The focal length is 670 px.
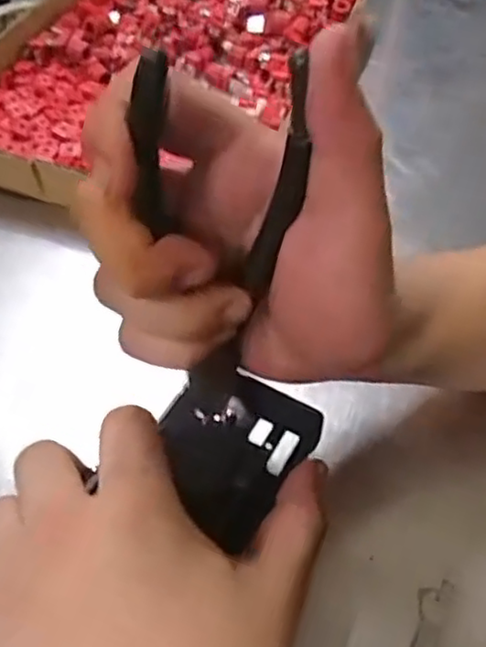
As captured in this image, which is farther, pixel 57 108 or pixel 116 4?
pixel 116 4

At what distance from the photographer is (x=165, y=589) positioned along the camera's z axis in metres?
0.190

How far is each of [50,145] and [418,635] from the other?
36.5cm

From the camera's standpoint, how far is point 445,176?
44.4 cm

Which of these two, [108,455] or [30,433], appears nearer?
[108,455]

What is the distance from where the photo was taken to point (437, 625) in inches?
10.30

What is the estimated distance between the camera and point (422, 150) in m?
0.462

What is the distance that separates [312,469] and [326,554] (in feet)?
0.141

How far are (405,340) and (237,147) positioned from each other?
94 millimetres

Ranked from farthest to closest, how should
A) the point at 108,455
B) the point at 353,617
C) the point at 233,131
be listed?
1. the point at 353,617
2. the point at 108,455
3. the point at 233,131

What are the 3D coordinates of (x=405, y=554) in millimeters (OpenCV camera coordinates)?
(68, 96, 277)

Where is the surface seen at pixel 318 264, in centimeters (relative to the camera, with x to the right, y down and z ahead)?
(2.3, -1.8, 20.9)

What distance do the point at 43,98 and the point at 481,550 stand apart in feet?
1.322

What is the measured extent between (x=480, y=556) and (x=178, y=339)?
160mm

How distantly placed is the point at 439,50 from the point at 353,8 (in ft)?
0.253

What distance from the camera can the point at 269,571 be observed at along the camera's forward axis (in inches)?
8.73

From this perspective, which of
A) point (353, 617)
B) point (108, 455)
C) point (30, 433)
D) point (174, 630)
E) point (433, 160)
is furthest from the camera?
point (30, 433)

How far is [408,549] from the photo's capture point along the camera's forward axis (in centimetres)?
27.8

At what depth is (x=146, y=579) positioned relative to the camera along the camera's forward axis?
0.190m

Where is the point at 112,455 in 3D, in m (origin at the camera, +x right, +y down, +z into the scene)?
(-0.046, 0.046, 0.232)

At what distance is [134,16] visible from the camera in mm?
545

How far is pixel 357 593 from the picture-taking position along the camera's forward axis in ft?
0.873

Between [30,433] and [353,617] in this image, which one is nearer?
[353,617]
